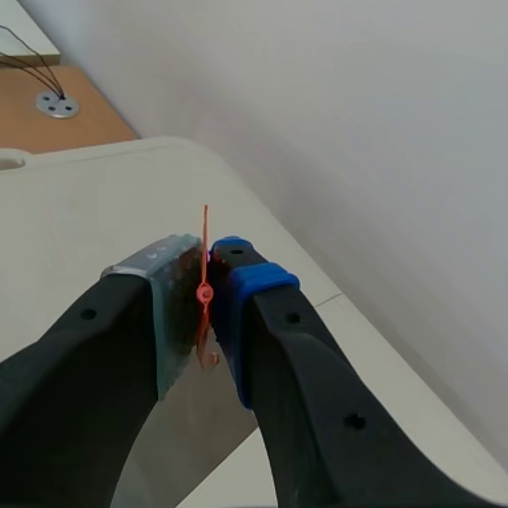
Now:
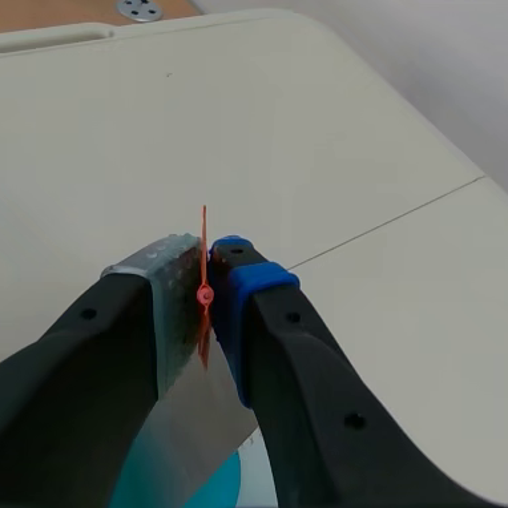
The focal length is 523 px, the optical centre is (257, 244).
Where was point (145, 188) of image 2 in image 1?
[47, 311]
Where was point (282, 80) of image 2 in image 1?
[175, 206]
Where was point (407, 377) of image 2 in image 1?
[261, 475]
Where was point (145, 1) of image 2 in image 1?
[62, 98]
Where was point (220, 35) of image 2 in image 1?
[123, 163]
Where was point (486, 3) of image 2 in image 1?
[349, 142]
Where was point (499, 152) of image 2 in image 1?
[363, 261]
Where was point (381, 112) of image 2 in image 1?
[258, 235]
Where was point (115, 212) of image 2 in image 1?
[18, 335]
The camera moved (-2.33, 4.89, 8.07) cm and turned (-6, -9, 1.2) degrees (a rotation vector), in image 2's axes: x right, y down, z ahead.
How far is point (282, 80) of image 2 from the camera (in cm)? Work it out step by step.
In image 1: (175, 206)
Lens distortion: small
Without the rotation = (175, 206) rotated by (6, 9, -1.2) degrees = (256, 152)
Shift in y = 152 - 80 = 72 px
Pixels from centre = 152 - 244 = -92 px
Depth = (focal length * move down - pixels from centre * move ahead) / shift = (523 * 4.89 - (-92) * 8.07) / 72 = (2557.47 - (-742.44)) / 72 = 3299.91 / 72 = 45.8 cm
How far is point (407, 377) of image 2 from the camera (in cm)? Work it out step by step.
In image 1: (261, 475)
Lens distortion: small
Without the rotation = (261, 475) rotated by (6, 9, -1.2) degrees = (346, 414)
Shift in x = 346 - 407 = -61 px
Pixels from centre = 346 - 257 = 89 px
Depth = (focal length * move right - pixels from centre * move ahead) / shift = (523 * (-2.33) - 89 * 8.07) / (-61) = (-1218.59 - 718.23) / (-61) = -1936.82 / (-61) = 31.8 cm
